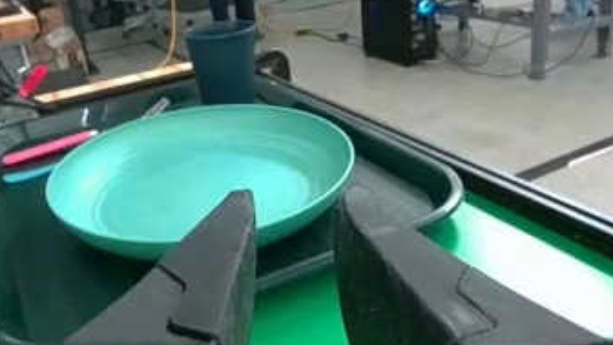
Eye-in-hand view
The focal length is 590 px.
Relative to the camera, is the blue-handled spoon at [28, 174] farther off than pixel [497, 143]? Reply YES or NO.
NO
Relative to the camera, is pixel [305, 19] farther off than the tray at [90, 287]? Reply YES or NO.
YES
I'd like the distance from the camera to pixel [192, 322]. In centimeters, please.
Estimated at 6.2 centimeters.
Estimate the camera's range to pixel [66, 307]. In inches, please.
14.9 inches, roughly.
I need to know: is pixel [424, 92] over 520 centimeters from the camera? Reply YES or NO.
NO
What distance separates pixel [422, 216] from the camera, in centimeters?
It's about 45.4 centimeters away.
